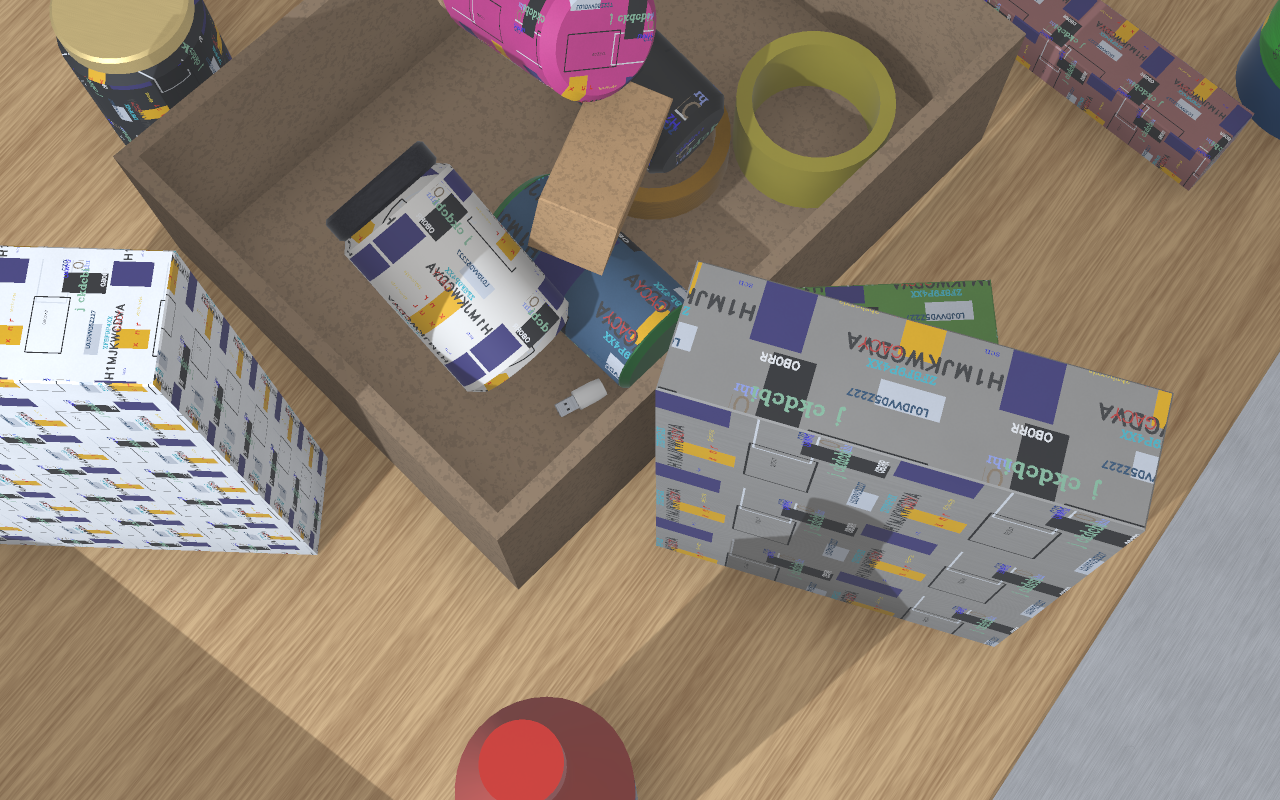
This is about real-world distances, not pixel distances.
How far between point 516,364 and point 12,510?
0.27m

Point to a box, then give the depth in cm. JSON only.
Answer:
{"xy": [893, 457], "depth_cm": 58.8}

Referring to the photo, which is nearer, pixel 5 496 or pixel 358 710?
pixel 5 496

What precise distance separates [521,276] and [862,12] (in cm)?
28.7

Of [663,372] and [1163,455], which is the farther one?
[1163,455]

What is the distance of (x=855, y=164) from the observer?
878mm

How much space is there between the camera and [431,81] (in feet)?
3.12

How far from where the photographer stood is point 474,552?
0.86 metres

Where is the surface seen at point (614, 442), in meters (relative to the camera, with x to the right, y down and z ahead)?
(-0.013, 0.022, 0.776)

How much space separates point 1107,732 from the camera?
1465 mm

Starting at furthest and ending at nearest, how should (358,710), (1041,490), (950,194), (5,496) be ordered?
(950,194) → (358,710) → (5,496) → (1041,490)

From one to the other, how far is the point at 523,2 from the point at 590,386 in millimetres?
225

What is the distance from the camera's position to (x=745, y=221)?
3.014 feet

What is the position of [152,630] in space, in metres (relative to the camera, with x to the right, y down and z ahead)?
(-0.274, 0.130, 0.845)

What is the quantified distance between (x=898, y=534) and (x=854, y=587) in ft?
0.42

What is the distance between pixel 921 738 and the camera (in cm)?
82.2

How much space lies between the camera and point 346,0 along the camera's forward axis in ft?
2.79

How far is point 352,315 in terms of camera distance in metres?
0.90
